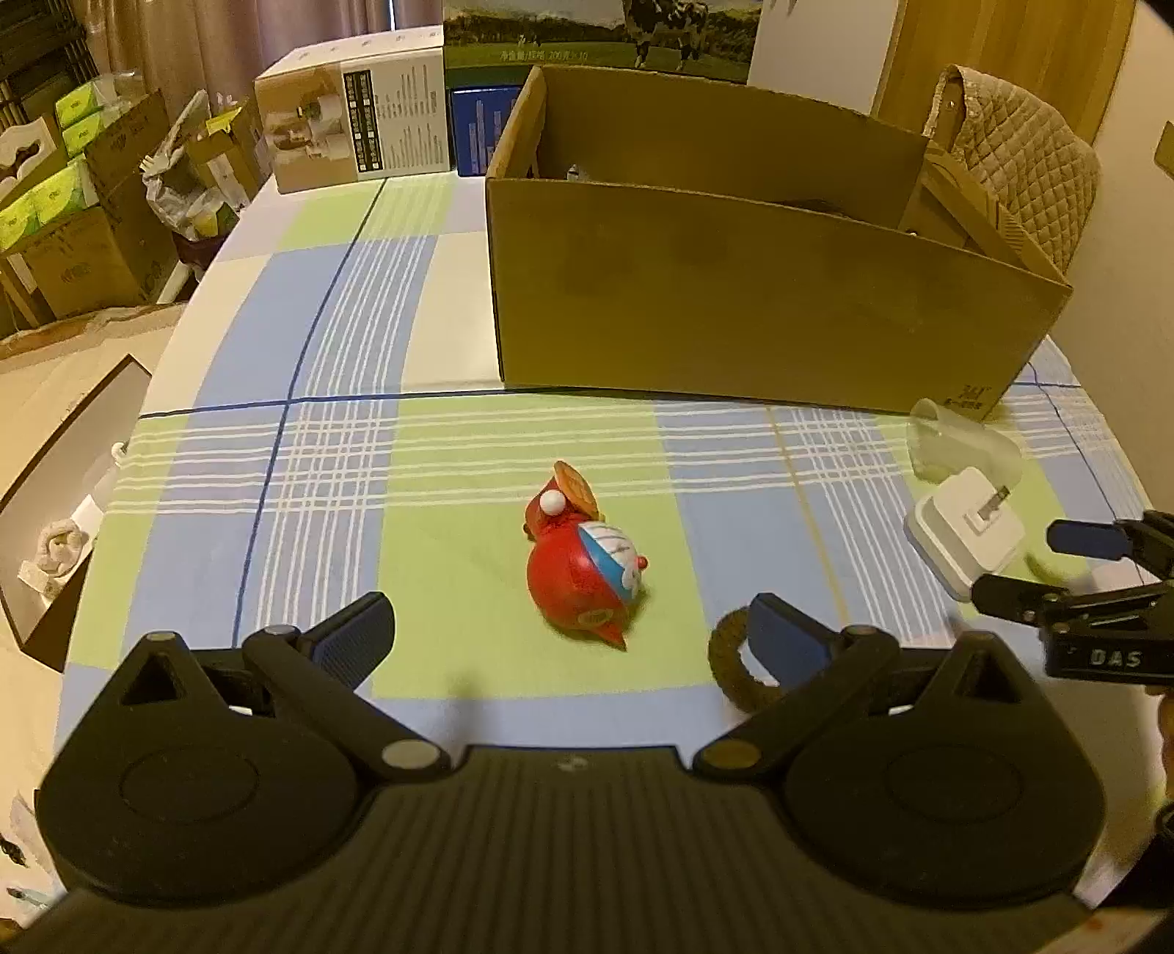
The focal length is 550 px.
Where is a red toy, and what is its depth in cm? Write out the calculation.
Location: (585, 568)
Endpoints: (534, 600), (621, 531)
Span in pixels = √((621 − 534)² + (600 − 531)²) = 111 px
Physical span ≈ 4.3 cm
Distance = focal length × physical span / span in pixels = 550 × 4.3 / 111 = 21.3 cm
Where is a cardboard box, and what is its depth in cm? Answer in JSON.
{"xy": [727, 243], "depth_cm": 21.7}
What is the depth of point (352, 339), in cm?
32.5
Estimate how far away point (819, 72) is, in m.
0.663
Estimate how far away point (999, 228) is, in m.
0.261
